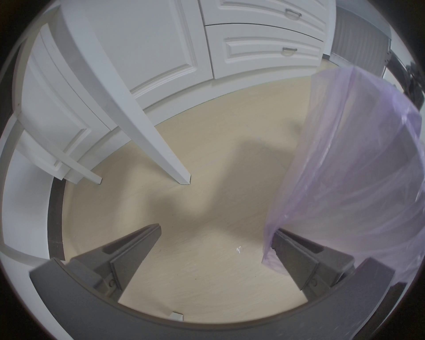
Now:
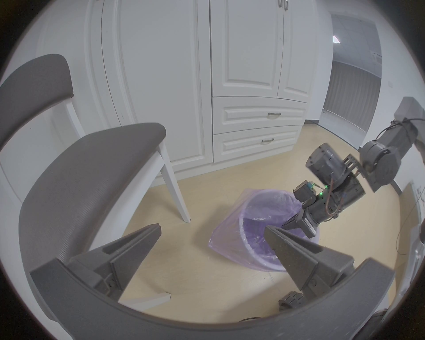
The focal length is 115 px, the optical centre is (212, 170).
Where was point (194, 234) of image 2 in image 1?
[204, 204]
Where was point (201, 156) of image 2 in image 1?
[192, 68]
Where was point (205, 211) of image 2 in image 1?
[217, 157]
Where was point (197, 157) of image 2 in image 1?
[185, 70]
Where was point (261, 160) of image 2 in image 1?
[283, 81]
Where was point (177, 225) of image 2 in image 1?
[169, 192]
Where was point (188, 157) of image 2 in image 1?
[168, 73]
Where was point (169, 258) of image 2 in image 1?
[166, 258]
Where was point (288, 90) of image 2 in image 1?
out of view
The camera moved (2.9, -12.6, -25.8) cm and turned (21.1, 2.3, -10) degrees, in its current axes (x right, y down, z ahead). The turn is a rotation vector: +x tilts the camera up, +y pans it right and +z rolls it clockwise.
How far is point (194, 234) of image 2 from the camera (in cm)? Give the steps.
Same point in image 1: (204, 204)
Lens distortion: too large to triangulate
Estimated depth ≈ 45.9 cm
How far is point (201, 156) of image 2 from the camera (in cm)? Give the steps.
Same point in image 1: (192, 68)
Lens distortion: too large to triangulate
Estimated depth ≈ 63.4 cm
